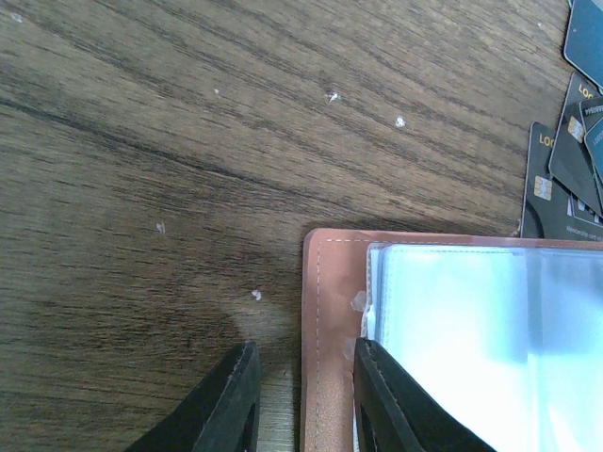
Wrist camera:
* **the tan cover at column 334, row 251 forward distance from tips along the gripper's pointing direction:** 2.2 centimeters
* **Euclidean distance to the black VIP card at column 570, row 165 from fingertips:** 14.5 centimeters
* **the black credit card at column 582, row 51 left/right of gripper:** right
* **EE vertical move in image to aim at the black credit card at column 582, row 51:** up
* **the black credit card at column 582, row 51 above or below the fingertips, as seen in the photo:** above
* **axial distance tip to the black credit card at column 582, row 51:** 11.3 centimeters
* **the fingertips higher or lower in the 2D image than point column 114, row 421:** higher
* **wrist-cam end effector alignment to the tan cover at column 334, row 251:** right 0.8 centimeters; up 2.1 centimeters
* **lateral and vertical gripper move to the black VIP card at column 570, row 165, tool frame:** right 11.4 centimeters; up 3.0 centimeters
